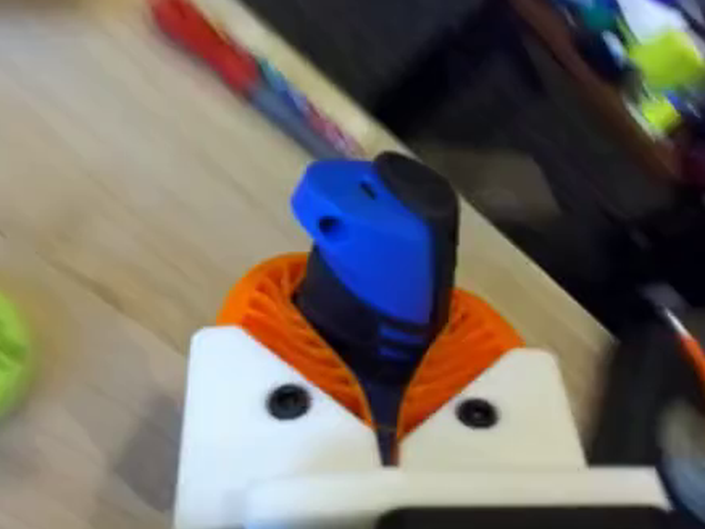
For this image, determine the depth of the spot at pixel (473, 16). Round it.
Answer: 147 centimeters
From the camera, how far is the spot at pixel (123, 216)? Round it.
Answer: 40 centimeters
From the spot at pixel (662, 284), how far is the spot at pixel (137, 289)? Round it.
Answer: 244 centimeters
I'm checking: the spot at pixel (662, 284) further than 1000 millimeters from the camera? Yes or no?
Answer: yes
